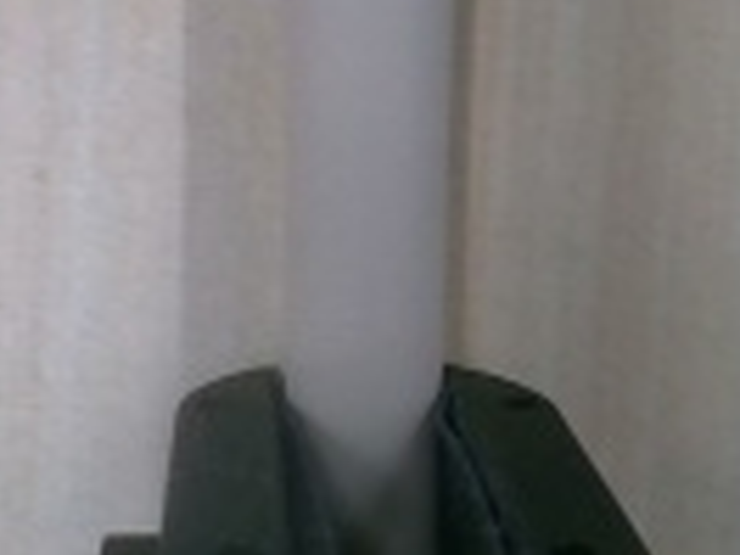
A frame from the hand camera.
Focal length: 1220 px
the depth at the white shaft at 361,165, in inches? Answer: It's about 3.9 in away.
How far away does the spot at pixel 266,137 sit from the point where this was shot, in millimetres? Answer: 112 mm or so.
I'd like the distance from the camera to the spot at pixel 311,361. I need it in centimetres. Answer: Around 9.6 cm.
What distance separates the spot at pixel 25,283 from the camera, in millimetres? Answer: Roughly 115 mm.
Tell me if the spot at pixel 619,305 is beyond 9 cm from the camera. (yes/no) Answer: Yes.
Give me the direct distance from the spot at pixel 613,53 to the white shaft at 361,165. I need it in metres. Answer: Straight line: 0.033 m.
